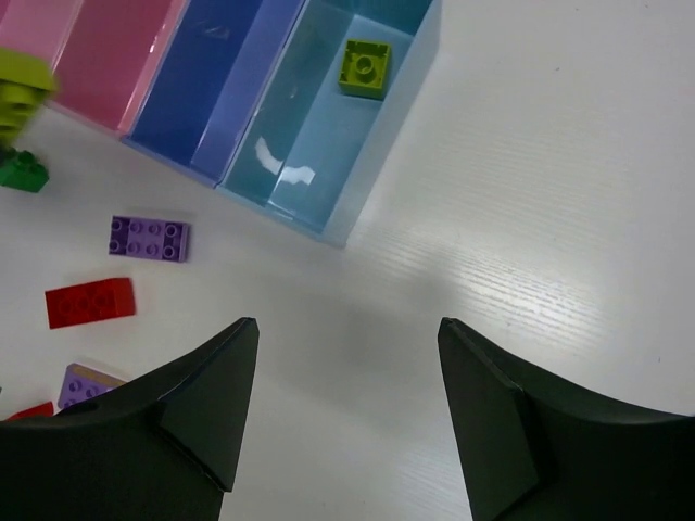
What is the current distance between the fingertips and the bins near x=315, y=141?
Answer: 21.1 cm.
